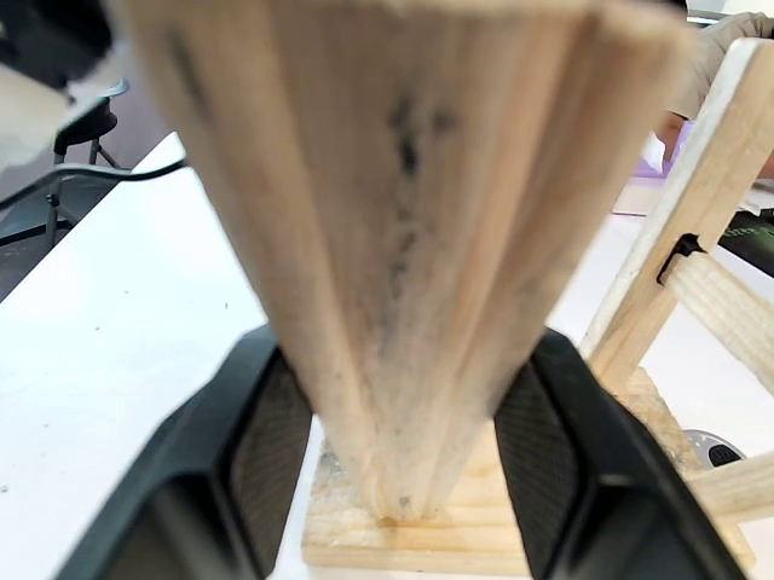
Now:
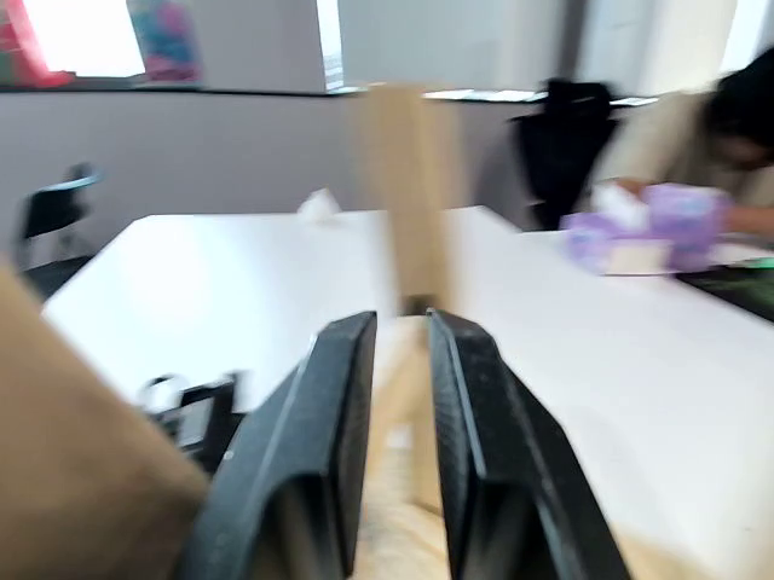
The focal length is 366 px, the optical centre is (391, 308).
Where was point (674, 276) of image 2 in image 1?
hidden
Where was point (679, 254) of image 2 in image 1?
hidden
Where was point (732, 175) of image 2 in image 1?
out of view
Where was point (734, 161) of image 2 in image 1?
out of view
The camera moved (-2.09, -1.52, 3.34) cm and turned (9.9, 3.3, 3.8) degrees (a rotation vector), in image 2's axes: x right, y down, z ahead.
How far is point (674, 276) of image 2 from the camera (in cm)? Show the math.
Match in image 1: hidden, so can't triangulate
Depth ≈ 55.8 cm
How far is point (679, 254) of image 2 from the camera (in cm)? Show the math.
Match in image 1: hidden, so can't triangulate
Depth ≈ 56.1 cm
